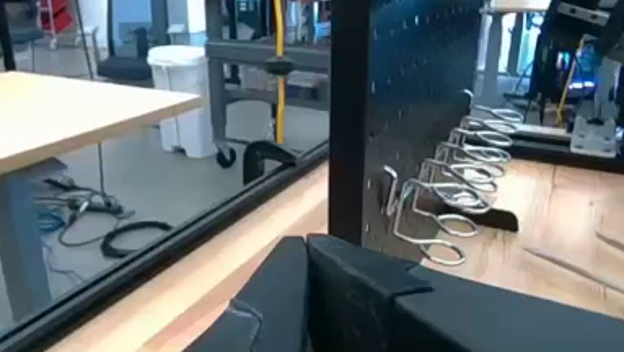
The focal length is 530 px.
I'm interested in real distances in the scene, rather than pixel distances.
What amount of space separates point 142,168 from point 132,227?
36.50 inches

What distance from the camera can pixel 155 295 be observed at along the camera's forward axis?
42.1cm

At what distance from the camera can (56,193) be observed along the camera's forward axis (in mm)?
3059

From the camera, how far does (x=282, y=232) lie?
0.528 m

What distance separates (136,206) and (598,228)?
2.708 m

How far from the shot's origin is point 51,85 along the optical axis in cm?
139.4

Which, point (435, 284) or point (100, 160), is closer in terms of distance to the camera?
point (435, 284)

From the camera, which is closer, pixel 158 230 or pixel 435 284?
pixel 435 284

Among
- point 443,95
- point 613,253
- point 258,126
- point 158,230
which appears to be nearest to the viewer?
point 443,95

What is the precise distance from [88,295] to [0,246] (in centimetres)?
117.7

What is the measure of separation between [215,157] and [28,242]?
2.370m

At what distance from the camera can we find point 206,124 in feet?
12.145

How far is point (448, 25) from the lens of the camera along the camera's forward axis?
14.82 inches

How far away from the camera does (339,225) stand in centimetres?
28.3

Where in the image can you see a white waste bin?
(180, 83)

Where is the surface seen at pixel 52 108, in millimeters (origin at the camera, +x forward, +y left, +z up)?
(1166, 598, 156)

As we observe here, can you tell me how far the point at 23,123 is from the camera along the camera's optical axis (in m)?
1.049

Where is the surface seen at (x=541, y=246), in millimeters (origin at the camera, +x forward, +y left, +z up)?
(505, -210, -65)
